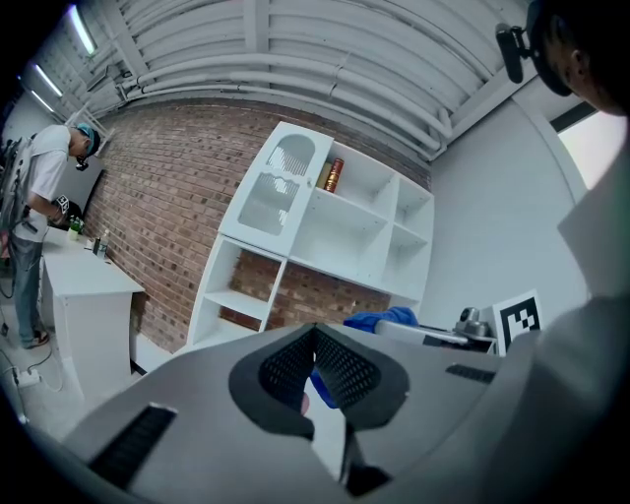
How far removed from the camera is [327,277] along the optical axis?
890 mm

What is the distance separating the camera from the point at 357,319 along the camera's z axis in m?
0.183

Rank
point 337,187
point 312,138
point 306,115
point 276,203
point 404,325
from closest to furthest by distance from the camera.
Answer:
point 404,325 < point 276,203 < point 312,138 < point 337,187 < point 306,115

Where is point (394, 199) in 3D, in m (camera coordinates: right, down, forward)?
(0.415, -0.269, 0.695)

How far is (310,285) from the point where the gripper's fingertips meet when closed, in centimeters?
77.4

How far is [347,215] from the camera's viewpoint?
742 millimetres

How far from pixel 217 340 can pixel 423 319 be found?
124.7cm

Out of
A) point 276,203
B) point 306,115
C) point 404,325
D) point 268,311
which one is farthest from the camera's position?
point 306,115

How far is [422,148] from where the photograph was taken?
104.3 cm

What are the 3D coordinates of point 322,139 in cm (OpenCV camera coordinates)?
(4.1, -56.2, 64.4)

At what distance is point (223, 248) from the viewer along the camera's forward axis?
1.844ft

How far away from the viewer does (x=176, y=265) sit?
0.741 meters

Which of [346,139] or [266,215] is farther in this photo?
[346,139]

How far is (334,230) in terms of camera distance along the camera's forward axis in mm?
853

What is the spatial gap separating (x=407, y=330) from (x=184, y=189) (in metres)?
1.311

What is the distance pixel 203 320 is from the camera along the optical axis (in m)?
0.522

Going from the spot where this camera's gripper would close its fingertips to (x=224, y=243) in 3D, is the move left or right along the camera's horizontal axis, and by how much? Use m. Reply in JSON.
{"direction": "left", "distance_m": 0.374}

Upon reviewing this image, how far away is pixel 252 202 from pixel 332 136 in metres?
0.967

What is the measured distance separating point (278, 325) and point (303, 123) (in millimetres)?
1521

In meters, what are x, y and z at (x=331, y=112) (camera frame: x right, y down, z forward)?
(0.154, -1.248, 1.049)

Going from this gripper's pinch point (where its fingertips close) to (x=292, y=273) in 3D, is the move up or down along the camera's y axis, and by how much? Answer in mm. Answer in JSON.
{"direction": "down", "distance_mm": 77}

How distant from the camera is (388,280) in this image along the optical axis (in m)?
0.872

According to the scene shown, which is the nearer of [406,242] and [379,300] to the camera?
[406,242]

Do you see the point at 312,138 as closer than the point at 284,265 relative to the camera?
No

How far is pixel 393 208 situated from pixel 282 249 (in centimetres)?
57.9

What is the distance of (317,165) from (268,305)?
0.628 metres

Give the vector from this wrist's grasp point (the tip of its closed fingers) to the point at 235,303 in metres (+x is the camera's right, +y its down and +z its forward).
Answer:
(-0.323, 0.159, 0.429)
